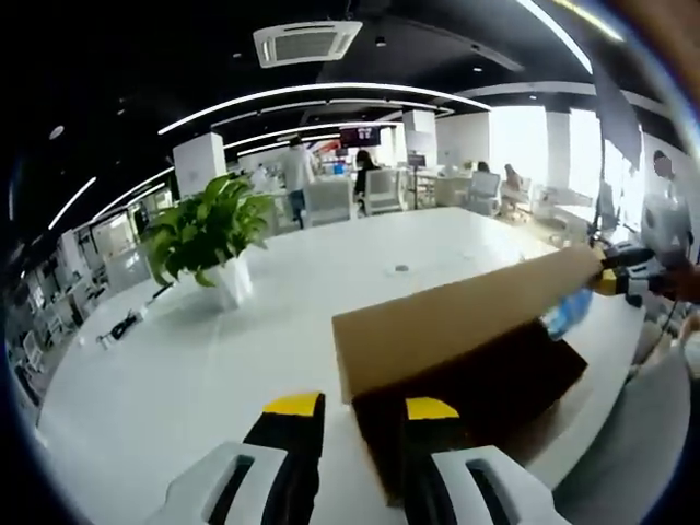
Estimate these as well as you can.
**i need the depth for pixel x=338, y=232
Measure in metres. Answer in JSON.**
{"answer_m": 0.965}

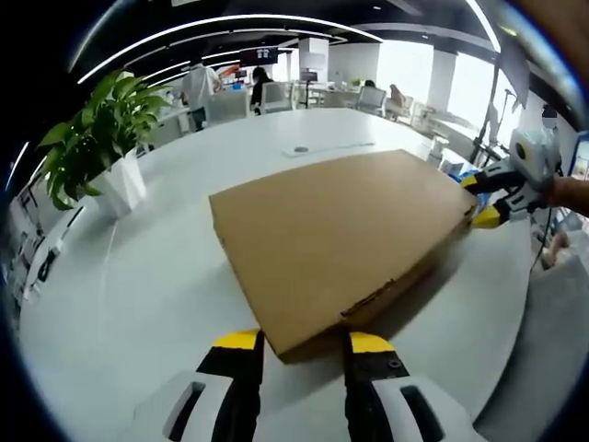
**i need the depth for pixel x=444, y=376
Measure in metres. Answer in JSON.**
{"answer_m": 0.130}

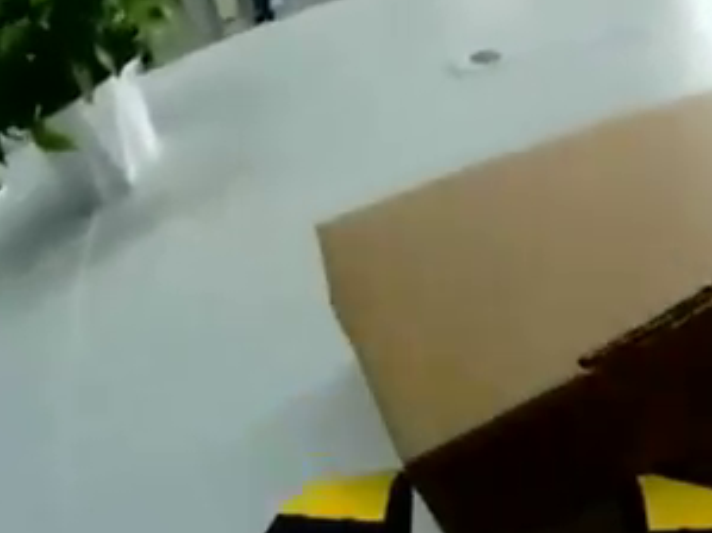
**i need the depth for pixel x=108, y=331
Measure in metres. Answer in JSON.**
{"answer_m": 0.379}

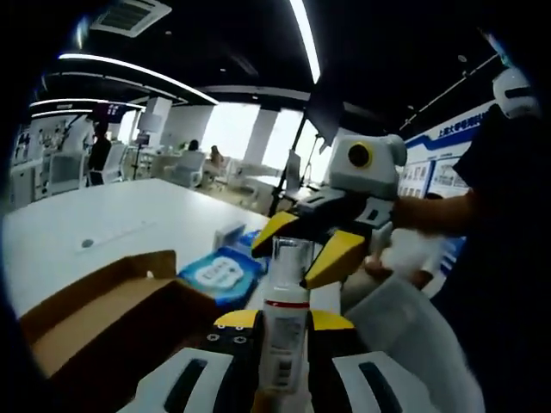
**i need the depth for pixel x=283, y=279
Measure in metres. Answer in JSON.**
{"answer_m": 0.104}

